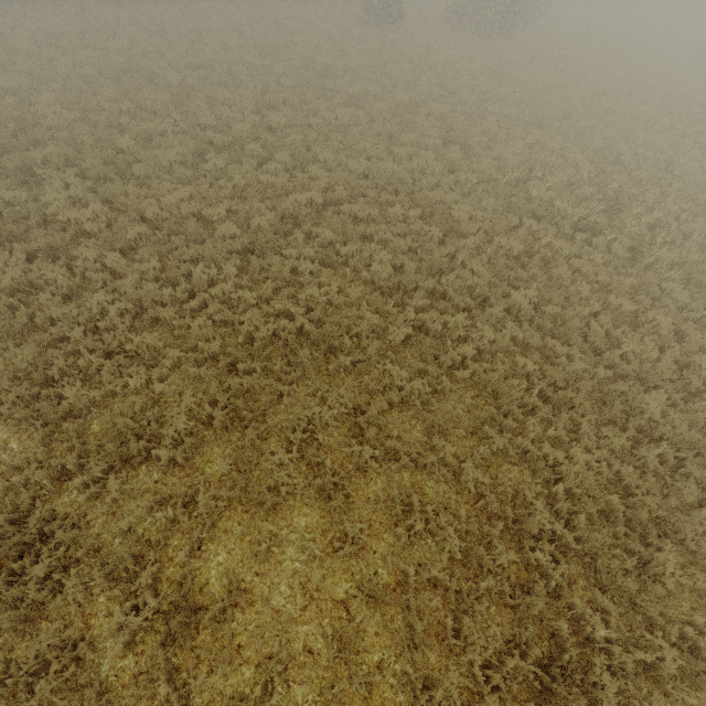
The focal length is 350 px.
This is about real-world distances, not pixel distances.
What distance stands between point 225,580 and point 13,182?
481 inches

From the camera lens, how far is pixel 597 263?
32.9 feet

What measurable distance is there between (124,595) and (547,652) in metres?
6.08

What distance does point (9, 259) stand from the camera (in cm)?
841

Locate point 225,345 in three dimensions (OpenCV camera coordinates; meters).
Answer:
(-2.77, -0.16, 7.68)

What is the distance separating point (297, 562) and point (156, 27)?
27548 mm

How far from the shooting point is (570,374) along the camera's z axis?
25.6 feet

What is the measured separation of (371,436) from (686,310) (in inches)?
364

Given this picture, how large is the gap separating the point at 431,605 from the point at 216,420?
4488 mm

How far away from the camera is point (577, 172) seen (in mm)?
12906

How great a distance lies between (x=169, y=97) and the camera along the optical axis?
14.1 meters

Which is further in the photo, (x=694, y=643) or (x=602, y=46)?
(x=602, y=46)

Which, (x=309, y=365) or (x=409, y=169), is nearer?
(x=309, y=365)

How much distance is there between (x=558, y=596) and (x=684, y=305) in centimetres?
876

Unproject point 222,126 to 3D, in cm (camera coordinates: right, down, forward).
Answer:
(-506, -878, 1367)

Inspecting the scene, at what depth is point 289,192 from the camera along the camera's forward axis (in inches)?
438

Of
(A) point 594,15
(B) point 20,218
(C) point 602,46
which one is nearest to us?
(B) point 20,218

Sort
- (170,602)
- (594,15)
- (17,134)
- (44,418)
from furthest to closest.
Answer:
(594,15)
(17,134)
(44,418)
(170,602)

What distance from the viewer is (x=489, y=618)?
5.15m

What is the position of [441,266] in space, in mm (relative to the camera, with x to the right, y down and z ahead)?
(2398, -2338, 9531)

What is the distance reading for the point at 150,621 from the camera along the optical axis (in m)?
4.76

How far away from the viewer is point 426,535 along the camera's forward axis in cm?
581
